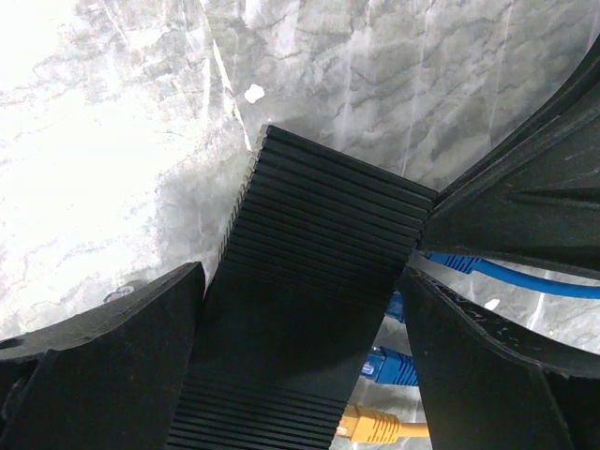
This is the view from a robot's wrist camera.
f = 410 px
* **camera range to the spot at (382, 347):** 6.7 inches
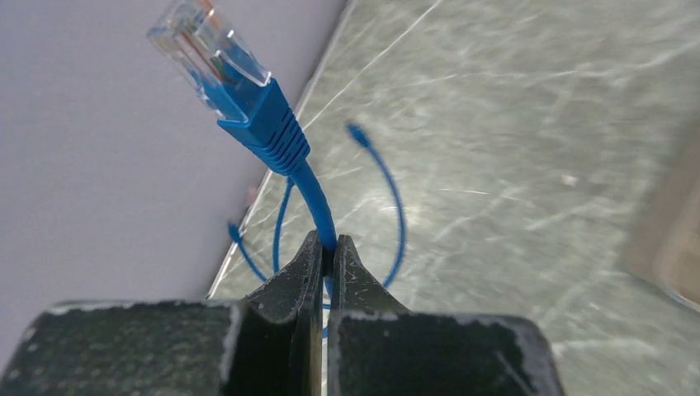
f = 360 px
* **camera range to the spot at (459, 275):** 16.1 inches
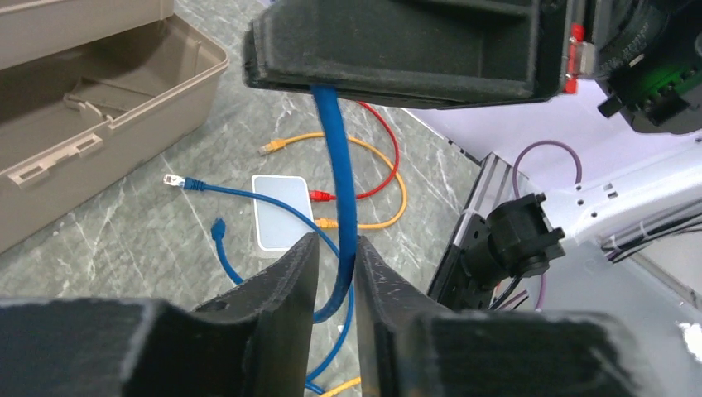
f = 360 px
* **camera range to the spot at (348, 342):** 15.7 inches
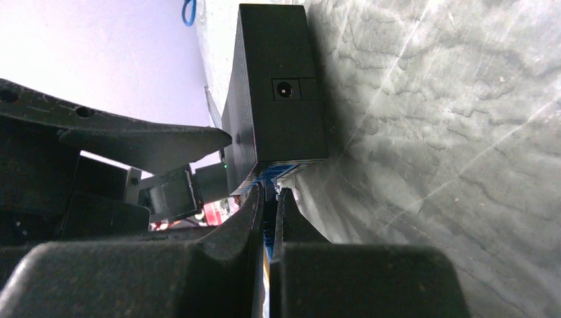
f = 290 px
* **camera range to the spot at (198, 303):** 1.4 inches
